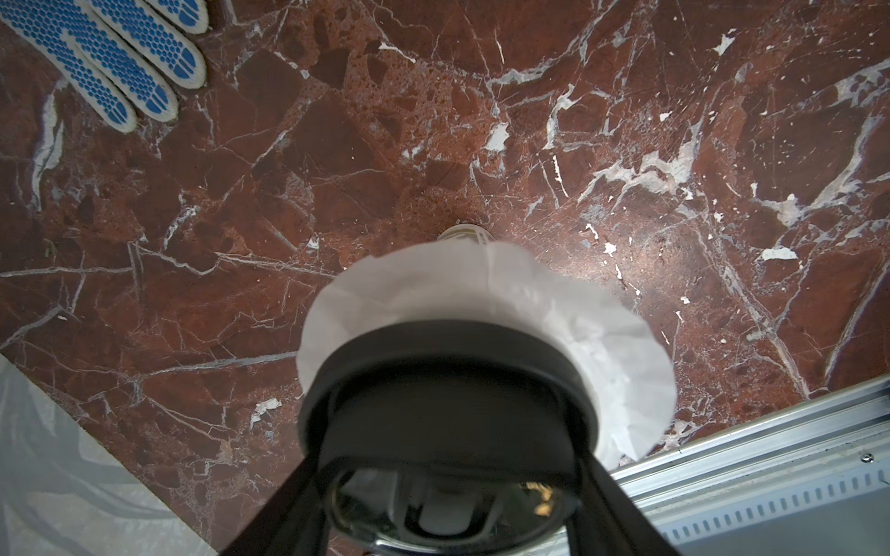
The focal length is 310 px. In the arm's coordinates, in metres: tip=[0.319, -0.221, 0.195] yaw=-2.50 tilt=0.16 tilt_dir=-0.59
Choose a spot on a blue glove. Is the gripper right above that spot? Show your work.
Blue glove: at (75, 29)
Going straight down, the gripper lands at: (454, 268)
Gap right in the image ~ -0.273 m
Gap up in the image ~ 0.166 m
Image right, in the arm's axes = (cos(yaw), sin(yaw)) = (cos(-2.50), sin(-2.50)) = (-0.801, -0.598)
Image up, in the arm's axes = (-sin(yaw), cos(yaw)) = (0.598, -0.801)
Move = gap right * image right + gap up * image up = -0.273 * (-0.801, -0.598) + 0.166 * (0.598, -0.801) = (0.318, 0.030) m
New position = tip + move = (0.319, -0.221) + (0.318, 0.030) = (0.637, -0.191) m
Length of the move = sqrt(0.318**2 + 0.030**2) = 0.319 m
Lined up (within 0.02 m)? 0.319 >= 0.02, so no
